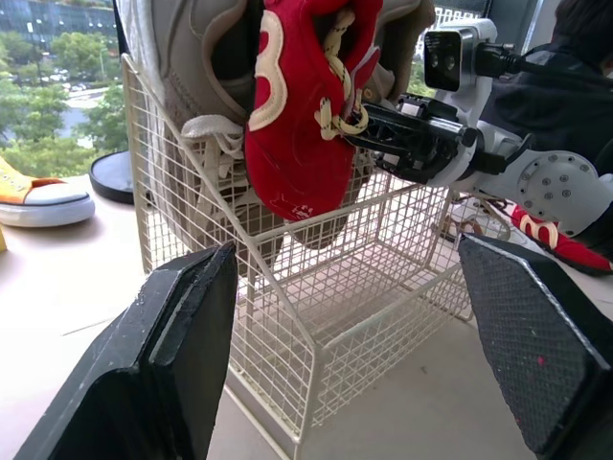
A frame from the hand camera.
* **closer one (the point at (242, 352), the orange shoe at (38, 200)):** the point at (242, 352)
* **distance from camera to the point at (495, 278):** 84 mm
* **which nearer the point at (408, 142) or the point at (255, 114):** the point at (255, 114)
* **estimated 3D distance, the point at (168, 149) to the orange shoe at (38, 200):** 291 mm
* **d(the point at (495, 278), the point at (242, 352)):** 260 mm
